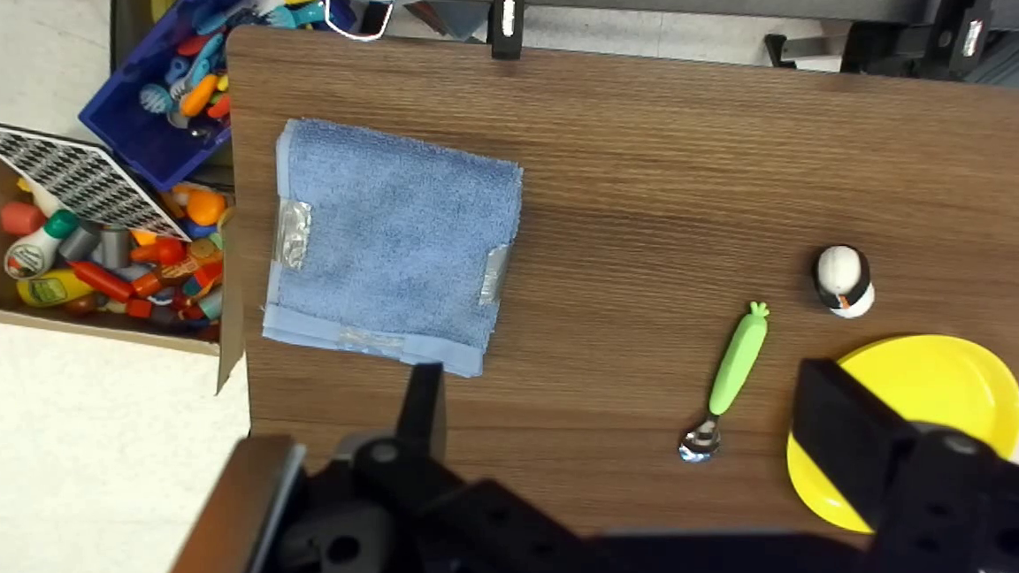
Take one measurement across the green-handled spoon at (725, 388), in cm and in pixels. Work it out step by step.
Real size ~ 15.1 cm
Edge pixels: (690, 463), (766, 304)
Size in pixels = sqrt((766 - 690)**2 + (463 - 304)**2) = 176 px
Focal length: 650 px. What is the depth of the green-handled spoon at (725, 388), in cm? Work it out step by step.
Depth = focal length * real size / size in pixels = 650 * 15.1 / 176 = 55.8 cm
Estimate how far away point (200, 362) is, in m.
1.26
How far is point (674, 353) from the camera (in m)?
0.52
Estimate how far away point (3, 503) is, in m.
1.38
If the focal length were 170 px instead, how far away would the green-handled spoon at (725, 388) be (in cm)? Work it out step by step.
Depth = focal length * real size / size in pixels = 170 * 15.1 / 176 = 14.6 cm
